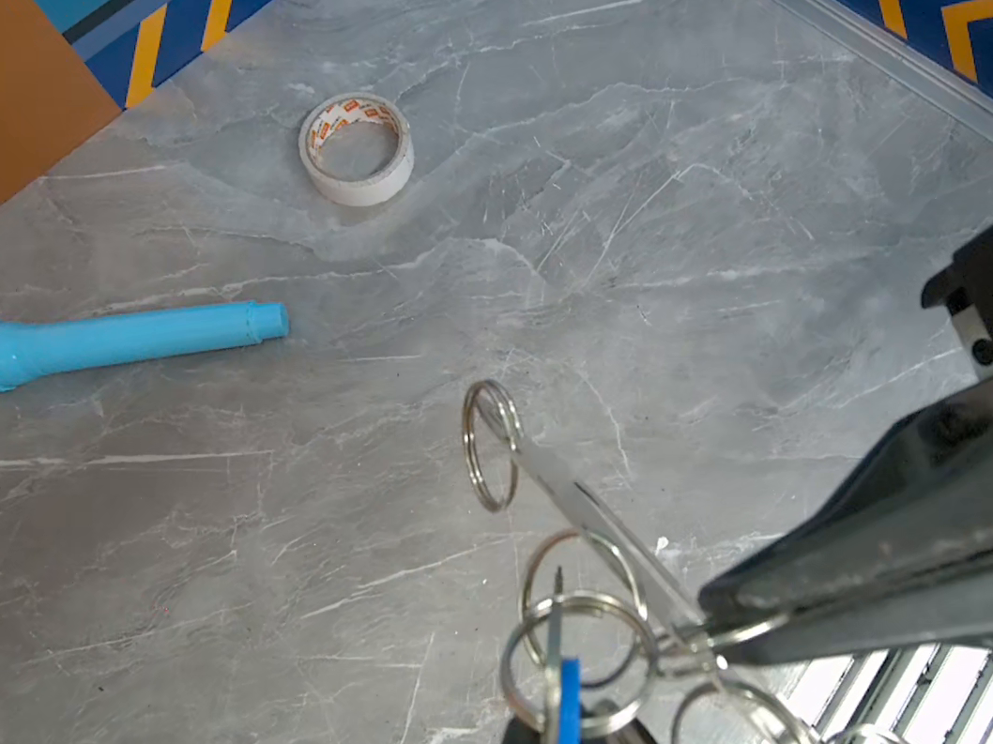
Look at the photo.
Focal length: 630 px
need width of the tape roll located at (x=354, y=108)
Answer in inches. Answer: roughly 3.7in
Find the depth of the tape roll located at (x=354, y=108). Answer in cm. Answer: roughly 55.5cm
